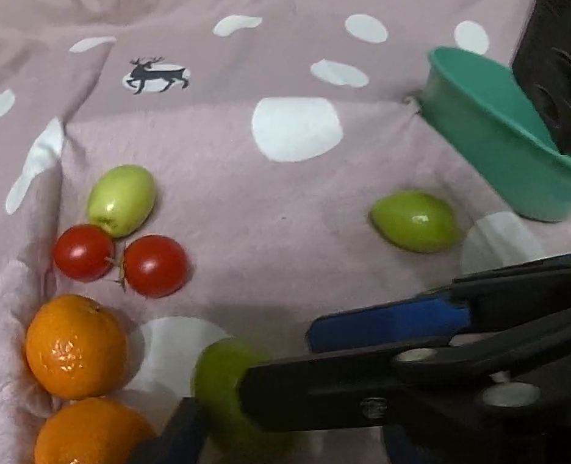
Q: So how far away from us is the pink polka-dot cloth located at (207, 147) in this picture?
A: 9.6 inches
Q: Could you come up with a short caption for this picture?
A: A robot gripper reaches over colorful produce on a spotted cloth.
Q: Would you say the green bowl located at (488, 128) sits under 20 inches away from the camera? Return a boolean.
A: True
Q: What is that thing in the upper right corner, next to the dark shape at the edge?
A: It's a teal-green bowl or similar container, only partly in view.
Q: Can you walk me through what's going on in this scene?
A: A black gripper with a blue piece on it extends in from the right over a pale pinkish cloth with white spots. Two small red tomatoes, two orange citrus fruits and three green fruits are spread over the cloth, with a green container at the upper right.
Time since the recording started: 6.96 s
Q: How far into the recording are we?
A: We are 6.96 s into the recording.
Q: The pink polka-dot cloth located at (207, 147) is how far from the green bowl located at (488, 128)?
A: 7.7 inches
